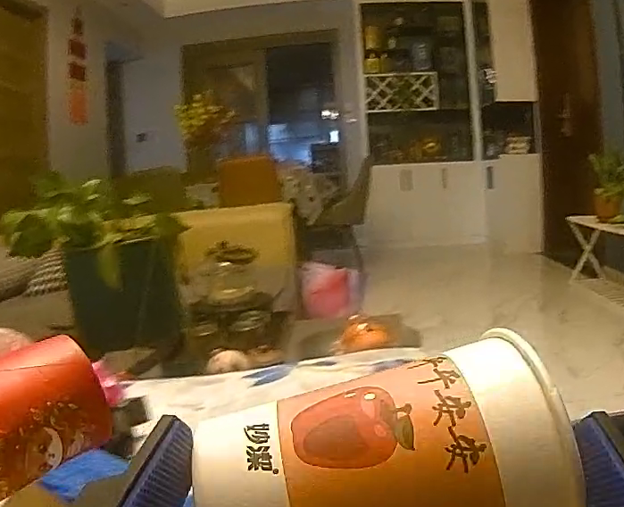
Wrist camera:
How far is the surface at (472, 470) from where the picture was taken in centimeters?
~10 cm
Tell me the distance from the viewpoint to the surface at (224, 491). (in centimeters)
~11 cm
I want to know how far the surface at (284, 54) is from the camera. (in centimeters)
~507 cm
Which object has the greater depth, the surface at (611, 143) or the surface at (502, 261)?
the surface at (502, 261)
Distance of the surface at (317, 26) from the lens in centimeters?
~498 cm
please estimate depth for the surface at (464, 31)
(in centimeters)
~481 cm
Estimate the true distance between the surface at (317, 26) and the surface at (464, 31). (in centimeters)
~140 cm
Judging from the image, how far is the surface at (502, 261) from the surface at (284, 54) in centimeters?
~282 cm
